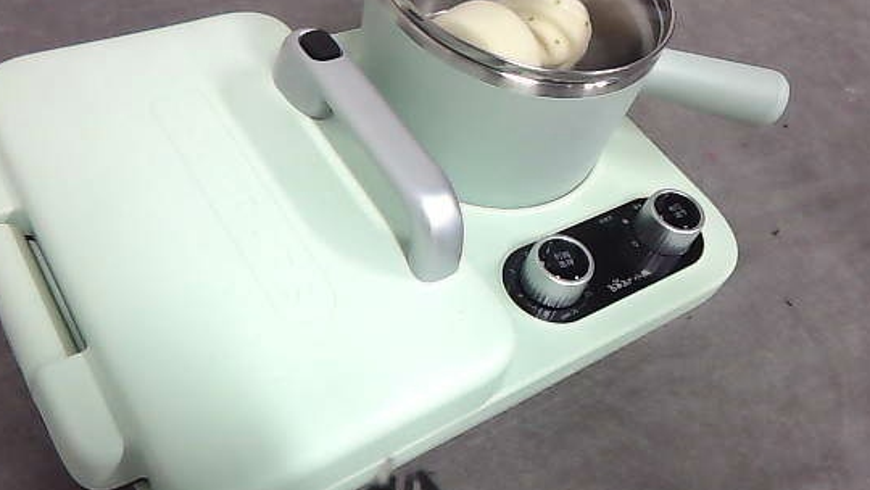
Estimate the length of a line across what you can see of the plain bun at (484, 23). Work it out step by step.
Actual size ≈ 5.3 cm
Endpoints: (450, 8), (544, 50)
Apparent size = √((544 − 450)² + (50 − 8)²) = 103 px
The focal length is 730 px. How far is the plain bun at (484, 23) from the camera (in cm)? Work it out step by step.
Distance = focal length × actual size / apparent size = 730 × 5.3 / 103 = 37.6 cm
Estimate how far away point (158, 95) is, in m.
0.359
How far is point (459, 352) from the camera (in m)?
0.308
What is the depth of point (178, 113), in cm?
35.5
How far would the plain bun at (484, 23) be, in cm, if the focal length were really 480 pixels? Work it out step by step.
Distance = focal length × actual size / apparent size = 480 × 5.3 / 103 = 24.7 cm
